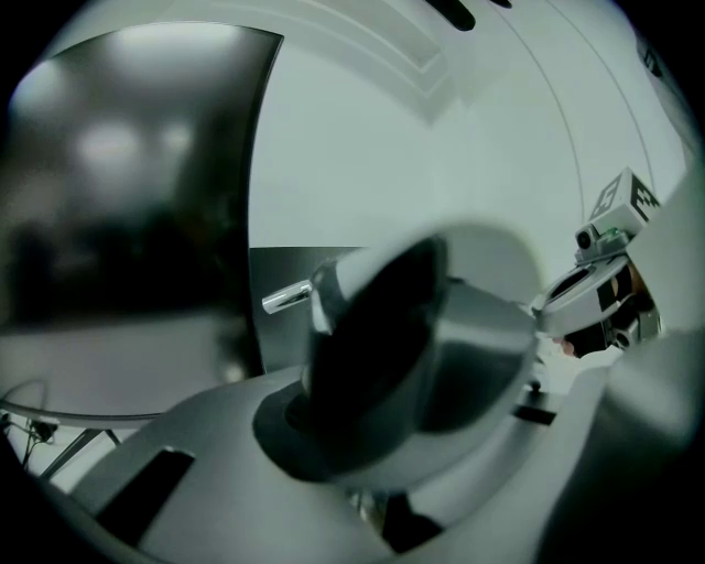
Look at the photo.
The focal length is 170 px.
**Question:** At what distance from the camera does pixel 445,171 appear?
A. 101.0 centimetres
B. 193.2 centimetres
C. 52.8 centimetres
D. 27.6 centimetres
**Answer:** C

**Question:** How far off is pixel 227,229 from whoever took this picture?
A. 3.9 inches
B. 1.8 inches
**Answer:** A

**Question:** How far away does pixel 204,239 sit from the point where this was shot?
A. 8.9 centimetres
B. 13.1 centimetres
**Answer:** A

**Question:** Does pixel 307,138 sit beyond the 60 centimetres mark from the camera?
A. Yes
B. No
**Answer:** B

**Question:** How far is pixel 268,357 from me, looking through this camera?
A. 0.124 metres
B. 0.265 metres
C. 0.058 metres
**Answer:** B

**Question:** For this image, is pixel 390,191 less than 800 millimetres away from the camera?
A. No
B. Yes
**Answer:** B

